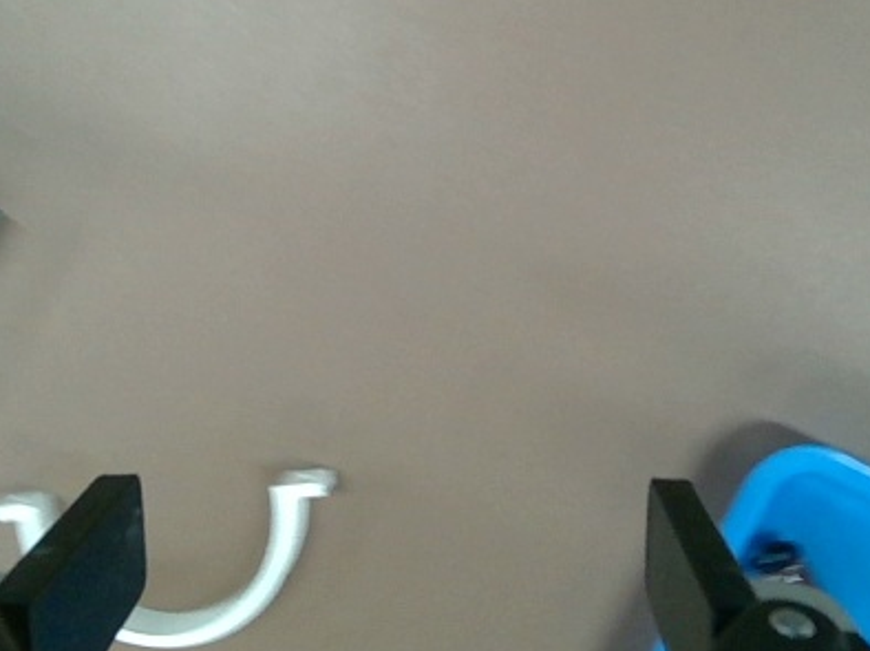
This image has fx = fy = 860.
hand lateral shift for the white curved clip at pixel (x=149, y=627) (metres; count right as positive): -0.17
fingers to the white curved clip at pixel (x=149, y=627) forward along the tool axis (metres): 0.32
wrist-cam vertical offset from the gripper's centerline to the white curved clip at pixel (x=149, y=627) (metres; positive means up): -0.22
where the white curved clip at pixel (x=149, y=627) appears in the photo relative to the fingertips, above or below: below
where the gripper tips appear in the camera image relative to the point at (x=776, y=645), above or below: above
